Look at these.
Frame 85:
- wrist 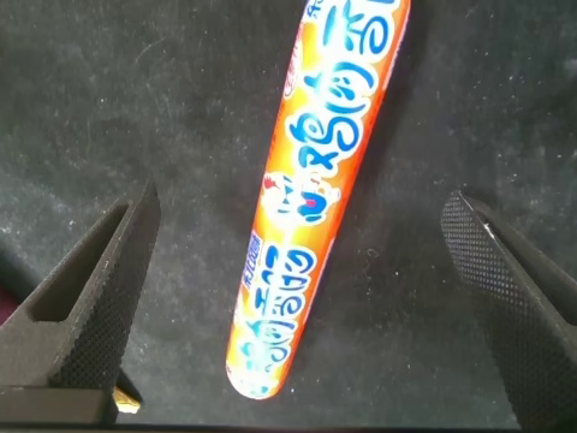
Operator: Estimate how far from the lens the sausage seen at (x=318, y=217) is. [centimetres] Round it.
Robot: around 12 centimetres
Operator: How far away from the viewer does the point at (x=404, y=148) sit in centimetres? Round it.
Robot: around 13 centimetres
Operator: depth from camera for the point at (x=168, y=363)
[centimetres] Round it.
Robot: around 20 centimetres
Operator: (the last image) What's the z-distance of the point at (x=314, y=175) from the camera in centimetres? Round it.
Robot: around 11 centimetres
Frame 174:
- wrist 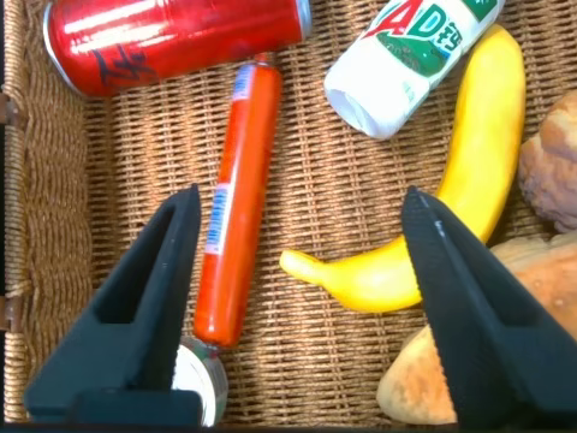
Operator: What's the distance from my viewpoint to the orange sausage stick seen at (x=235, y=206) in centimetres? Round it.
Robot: around 22 centimetres
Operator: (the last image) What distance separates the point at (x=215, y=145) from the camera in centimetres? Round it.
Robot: around 25 centimetres
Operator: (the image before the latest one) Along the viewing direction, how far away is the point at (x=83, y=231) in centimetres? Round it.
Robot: around 16 centimetres
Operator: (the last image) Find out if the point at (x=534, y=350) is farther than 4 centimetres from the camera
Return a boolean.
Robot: true
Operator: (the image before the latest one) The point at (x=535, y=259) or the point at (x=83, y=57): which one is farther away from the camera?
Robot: the point at (x=83, y=57)
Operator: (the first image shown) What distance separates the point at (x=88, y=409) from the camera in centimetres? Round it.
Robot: around 6 centimetres
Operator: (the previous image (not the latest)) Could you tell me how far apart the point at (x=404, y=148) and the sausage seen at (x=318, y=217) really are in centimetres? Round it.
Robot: around 4 centimetres
